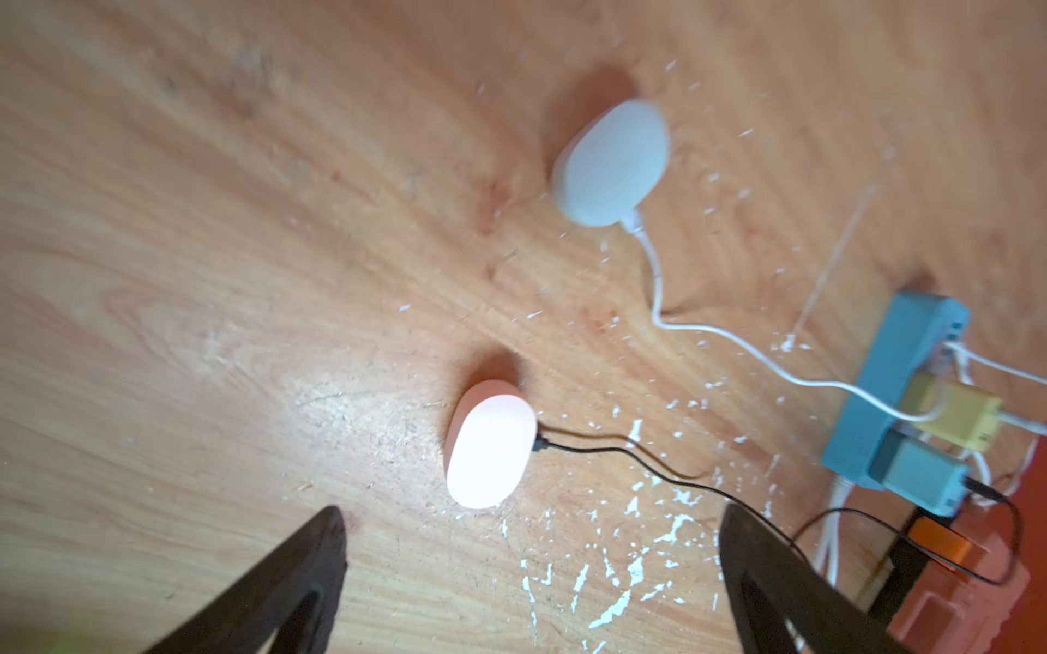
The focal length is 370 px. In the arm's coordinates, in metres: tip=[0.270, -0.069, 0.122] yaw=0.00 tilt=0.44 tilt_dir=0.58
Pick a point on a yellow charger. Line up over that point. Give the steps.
Yellow charger: pixel (965, 414)
Spot straight below the gripper: (454, 373)
Gap right in the image: about 0.348 m
Gap up in the image: about -0.056 m
Image right, in the arm's axes = (cos(yaw), sin(yaw)) = (cos(0.00), sin(0.00)) = (1.000, 0.000)
Image up, in the arm's axes = (-sin(yaw), cos(yaw)) = (0.000, 1.000)
Move = gap right * image right + gap up * image up = 0.348 * (1.000, 0.000) + (-0.056) * (0.000, 1.000) = (0.348, -0.056) m
Goal = tip + move = (0.270, -0.069) + (0.348, -0.056) = (0.618, -0.125) m
Distance to move = sqrt(0.348^2 + (-0.056)^2) = 0.352 m
Lined up already (within 0.02 m)? 0.352 >= 0.02, so no
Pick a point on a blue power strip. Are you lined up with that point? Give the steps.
Blue power strip: pixel (925, 321)
Spot straight below the gripper: (454, 373)
Gap right in the image: about 0.369 m
Gap up in the image: about -0.003 m
Image right, in the arm's axes = (cos(yaw), sin(yaw)) = (cos(0.00), sin(0.00)) = (1.000, 0.000)
Image up, in the arm's axes = (-sin(yaw), cos(yaw)) = (0.000, 1.000)
Move = gap right * image right + gap up * image up = 0.369 * (1.000, 0.000) + (-0.003) * (0.000, 1.000) = (0.369, -0.003) m
Goal = tip + move = (0.270, -0.069) + (0.369, -0.003) = (0.639, -0.072) m
Distance to move = sqrt(0.369^2 + (-0.003)^2) = 0.369 m
Lined up (within 0.02 m)? 0.369 >= 0.02, so no
